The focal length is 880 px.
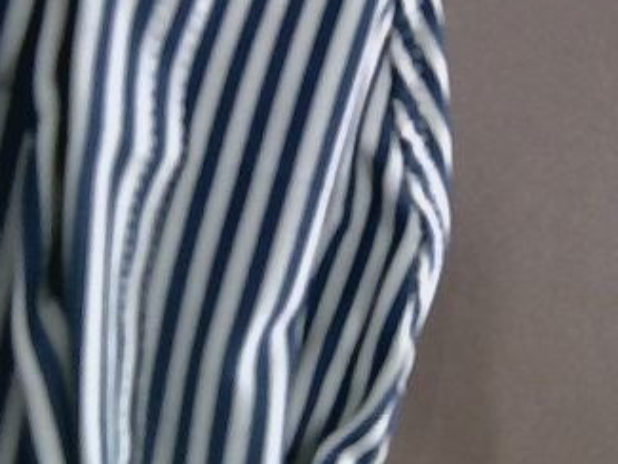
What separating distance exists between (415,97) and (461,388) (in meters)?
0.058

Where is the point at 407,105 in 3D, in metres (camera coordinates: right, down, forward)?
(0.019, -0.024, 0.164)

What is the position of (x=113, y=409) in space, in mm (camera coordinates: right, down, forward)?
(-31, 28, 141)

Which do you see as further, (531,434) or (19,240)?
(531,434)

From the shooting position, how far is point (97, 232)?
136 millimetres

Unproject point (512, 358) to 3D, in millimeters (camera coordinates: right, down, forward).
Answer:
(41, 25, 179)

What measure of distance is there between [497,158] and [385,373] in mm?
49

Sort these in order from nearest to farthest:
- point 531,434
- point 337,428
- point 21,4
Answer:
1. point 21,4
2. point 337,428
3. point 531,434

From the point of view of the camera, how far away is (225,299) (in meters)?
0.147

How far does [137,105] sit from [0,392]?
5.0 cm

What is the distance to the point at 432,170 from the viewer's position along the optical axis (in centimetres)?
16.6

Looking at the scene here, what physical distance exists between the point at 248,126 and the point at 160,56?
0.062 ft

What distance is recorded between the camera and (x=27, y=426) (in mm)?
140

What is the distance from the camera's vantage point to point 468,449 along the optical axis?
176 millimetres

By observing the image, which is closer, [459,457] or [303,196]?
[303,196]

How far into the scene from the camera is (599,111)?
0.185 m

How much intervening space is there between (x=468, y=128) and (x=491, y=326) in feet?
0.130

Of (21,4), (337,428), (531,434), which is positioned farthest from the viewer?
(531,434)

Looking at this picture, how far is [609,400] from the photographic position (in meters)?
0.189

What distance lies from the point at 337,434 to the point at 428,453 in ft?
0.075

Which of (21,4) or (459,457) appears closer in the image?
(21,4)

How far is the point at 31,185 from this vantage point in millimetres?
136

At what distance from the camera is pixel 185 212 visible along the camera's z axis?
147 millimetres
